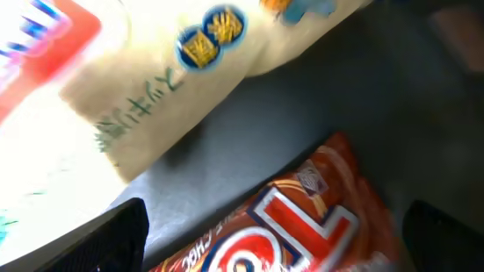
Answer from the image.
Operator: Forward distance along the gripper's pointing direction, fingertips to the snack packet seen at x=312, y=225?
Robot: 8mm forward.
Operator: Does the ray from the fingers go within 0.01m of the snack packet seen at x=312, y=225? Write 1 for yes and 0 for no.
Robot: 0
